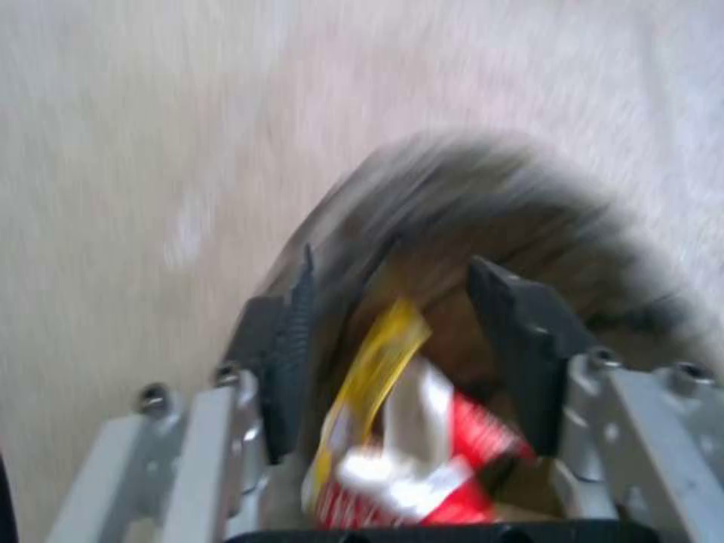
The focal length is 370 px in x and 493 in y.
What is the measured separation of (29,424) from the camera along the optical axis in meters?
0.344

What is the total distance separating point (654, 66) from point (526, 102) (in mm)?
348

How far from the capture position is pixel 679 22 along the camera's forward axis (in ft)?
2.693

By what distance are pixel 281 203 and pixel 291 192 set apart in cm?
1.8

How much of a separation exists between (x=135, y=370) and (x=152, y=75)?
308mm

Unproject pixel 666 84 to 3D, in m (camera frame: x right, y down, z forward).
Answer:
(0.614, -0.287, 0.736)

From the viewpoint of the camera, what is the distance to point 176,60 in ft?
1.694

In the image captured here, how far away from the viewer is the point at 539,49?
0.695 metres

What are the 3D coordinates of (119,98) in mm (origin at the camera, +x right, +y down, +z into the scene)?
(-316, -172, 478)

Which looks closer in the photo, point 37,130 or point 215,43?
point 37,130

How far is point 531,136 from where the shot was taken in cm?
61.4

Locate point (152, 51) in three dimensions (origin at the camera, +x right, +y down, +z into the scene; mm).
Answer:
(-292, -234, 512)

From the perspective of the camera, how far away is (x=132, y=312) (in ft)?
1.305

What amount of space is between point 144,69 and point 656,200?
2.671 ft

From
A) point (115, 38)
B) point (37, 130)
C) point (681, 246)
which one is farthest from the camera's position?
point (681, 246)

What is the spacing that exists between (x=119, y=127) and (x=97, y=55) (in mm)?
99

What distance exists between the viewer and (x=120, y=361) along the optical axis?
38.0cm

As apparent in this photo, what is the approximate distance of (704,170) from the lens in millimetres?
670

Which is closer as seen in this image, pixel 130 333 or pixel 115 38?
pixel 130 333

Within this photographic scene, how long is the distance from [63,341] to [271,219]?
238mm

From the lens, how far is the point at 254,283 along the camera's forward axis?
17.11 inches

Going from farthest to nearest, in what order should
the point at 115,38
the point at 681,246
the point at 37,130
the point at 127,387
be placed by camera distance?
the point at 681,246 > the point at 115,38 > the point at 37,130 > the point at 127,387

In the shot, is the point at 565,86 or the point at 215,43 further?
the point at 565,86
